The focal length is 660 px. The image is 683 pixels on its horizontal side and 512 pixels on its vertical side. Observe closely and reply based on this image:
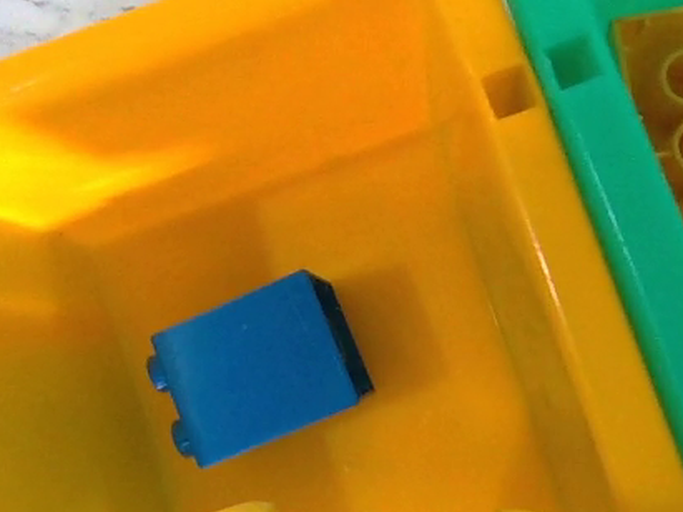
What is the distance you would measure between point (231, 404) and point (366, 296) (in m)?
0.047

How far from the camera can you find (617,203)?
91 millimetres

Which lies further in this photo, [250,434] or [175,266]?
[175,266]

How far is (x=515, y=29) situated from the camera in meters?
0.100

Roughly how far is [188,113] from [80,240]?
0.208 feet

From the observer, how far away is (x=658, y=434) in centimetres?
8.7

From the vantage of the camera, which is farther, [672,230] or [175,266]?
[175,266]

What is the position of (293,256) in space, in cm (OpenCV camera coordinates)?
(-1.3, 0.0, 17.7)

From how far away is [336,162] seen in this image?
178 millimetres

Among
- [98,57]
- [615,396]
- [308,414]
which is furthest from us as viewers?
[308,414]

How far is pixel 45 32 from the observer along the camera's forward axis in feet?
0.654

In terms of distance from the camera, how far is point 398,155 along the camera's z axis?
6.90 inches

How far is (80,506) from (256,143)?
0.290ft

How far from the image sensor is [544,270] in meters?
0.092

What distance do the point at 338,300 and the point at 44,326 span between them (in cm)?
7.0

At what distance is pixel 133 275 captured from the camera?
0.183 m

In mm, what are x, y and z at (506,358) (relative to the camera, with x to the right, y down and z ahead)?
(42, 26, 164)

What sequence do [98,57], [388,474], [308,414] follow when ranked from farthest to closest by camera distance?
[388,474] > [308,414] > [98,57]

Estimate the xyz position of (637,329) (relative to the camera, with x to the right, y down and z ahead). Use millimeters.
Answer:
(42, 10, 89)

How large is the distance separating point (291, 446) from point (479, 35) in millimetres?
114

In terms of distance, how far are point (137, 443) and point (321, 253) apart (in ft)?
0.226

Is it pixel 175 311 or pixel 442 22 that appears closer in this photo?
pixel 442 22

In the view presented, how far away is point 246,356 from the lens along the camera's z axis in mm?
144
